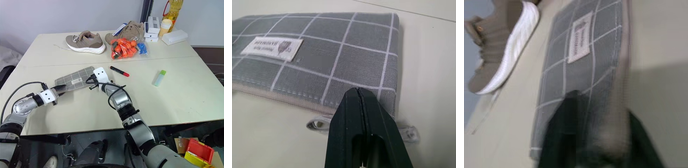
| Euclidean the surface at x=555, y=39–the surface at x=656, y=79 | 4.9 inches |
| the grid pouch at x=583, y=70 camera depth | 4.5 inches |
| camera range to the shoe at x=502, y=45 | 12.3 inches |
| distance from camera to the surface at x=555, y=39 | 6.7 inches |
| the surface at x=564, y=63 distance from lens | 5.4 inches |
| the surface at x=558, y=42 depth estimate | 6.3 inches |
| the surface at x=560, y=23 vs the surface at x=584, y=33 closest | the surface at x=584, y=33 |
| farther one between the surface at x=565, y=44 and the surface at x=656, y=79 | the surface at x=565, y=44 |
